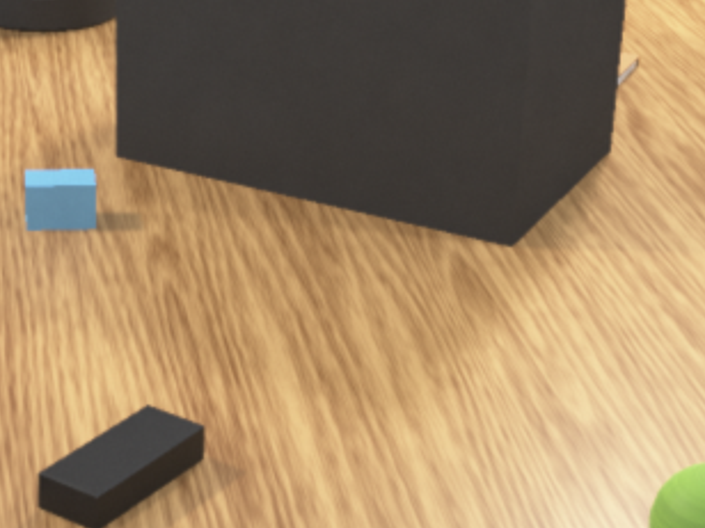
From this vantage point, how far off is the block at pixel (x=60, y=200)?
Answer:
1.27m
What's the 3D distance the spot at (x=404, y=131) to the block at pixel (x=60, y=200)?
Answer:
0.23m
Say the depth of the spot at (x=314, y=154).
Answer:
1.33m
